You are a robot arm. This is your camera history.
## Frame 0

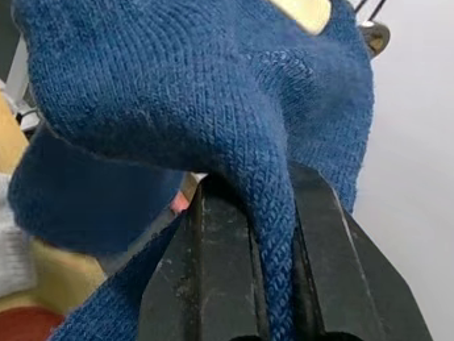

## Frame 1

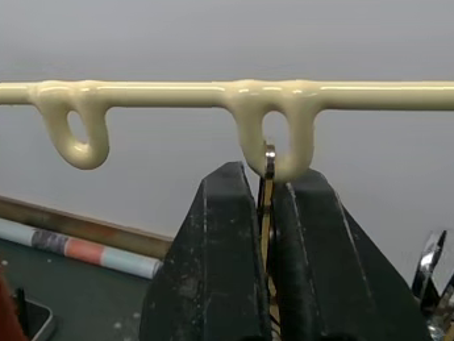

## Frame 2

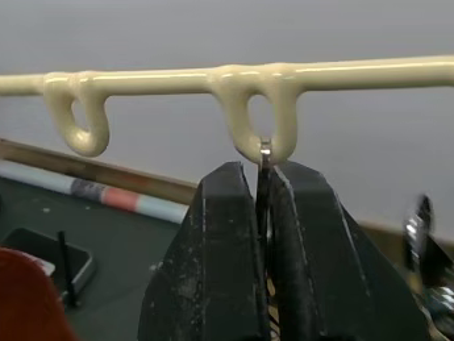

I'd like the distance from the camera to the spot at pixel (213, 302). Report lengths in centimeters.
Depth: 6.4 cm.
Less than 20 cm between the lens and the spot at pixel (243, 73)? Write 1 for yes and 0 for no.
1
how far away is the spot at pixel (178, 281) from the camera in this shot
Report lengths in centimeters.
Estimated at 6.9 cm.
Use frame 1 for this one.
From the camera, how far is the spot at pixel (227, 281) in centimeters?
Somewhere near 6.6 cm.
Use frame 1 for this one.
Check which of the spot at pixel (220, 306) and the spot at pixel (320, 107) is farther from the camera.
The spot at pixel (320, 107) is further away.
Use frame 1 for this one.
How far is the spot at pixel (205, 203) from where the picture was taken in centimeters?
Approximately 8.0 cm.
